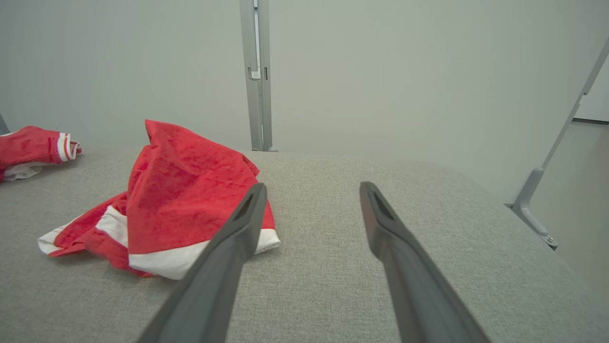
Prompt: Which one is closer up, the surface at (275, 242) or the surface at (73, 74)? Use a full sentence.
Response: Looking at the surface at (275, 242) and the surface at (73, 74), what sits nearer the lens is the surface at (275, 242).

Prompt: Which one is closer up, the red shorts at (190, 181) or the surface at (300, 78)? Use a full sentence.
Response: Looking at the red shorts at (190, 181) and the surface at (300, 78), what sits nearer the lens is the red shorts at (190, 181).

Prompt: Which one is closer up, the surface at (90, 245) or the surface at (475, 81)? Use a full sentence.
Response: Looking at the surface at (90, 245) and the surface at (475, 81), what sits nearer the lens is the surface at (90, 245).

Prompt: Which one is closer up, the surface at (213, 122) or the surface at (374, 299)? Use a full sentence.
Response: Looking at the surface at (213, 122) and the surface at (374, 299), what sits nearer the lens is the surface at (374, 299).

